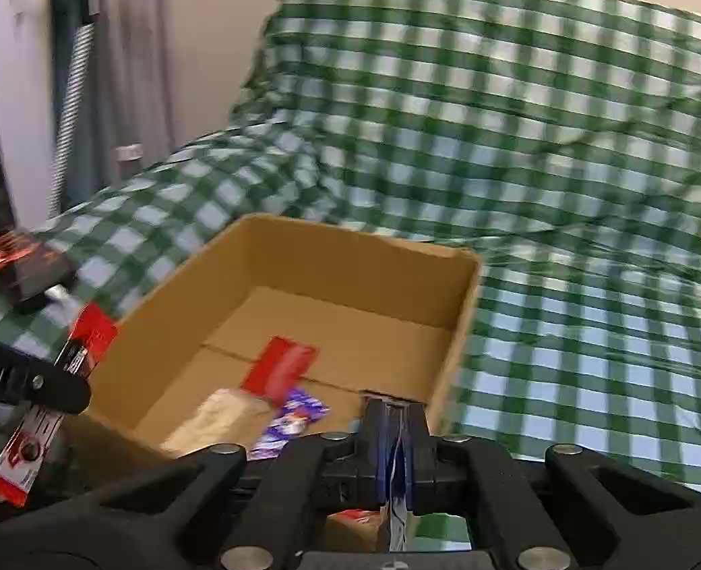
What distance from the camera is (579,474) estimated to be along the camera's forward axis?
0.244 feet

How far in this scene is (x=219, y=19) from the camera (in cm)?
99.1

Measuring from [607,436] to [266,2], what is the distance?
996 mm

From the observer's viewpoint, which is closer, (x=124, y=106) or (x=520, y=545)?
(x=520, y=545)

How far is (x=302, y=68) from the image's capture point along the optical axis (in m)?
0.794

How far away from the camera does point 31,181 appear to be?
1.037m

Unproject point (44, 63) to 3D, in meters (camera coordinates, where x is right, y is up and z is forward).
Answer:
(-0.696, 0.492, 0.900)

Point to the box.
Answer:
[455,316]

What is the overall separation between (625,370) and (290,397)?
0.387m

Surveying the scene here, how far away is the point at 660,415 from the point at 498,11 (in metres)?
0.609

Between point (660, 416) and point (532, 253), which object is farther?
point (532, 253)

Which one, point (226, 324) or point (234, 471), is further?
point (226, 324)

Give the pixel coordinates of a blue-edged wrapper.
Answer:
(398, 492)

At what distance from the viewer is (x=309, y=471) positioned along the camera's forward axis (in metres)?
0.083

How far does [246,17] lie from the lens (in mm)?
966

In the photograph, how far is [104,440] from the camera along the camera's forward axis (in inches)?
12.69

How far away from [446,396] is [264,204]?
0.428m

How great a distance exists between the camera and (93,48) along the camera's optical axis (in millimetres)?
777

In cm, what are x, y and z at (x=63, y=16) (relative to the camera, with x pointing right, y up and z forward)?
(-59.1, 53.7, 79.1)
